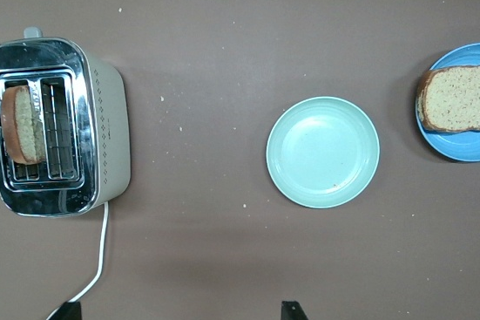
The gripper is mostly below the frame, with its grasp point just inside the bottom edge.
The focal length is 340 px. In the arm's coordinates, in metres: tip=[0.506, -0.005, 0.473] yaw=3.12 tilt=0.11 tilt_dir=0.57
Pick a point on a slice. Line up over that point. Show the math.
Slice: pixel (22, 125)
Spot straight below the gripper: (221, 176)
Error right in the picture: about -0.245 m
Error up in the picture: about 0.097 m
Picture right, in the arm's axes = (cos(yaw), sin(yaw)) = (cos(3.12), sin(3.12)) = (-1.000, 0.022)
Picture up, in the arm's axes = (-sin(yaw), cos(yaw)) = (-0.022, -1.000)
Move = error right * picture right + error up * picture up = -0.245 * (-1.000, 0.022) + 0.097 * (-0.022, -1.000) = (0.243, -0.102) m
New position = tip + move = (0.506, -0.005) + (0.243, -0.102) = (0.749, -0.107) m
Distance to move = sqrt(0.243^2 + (-0.102)^2) = 0.264 m
Lined up before the move (within 0.02 m)? 0.264 >= 0.02, so no
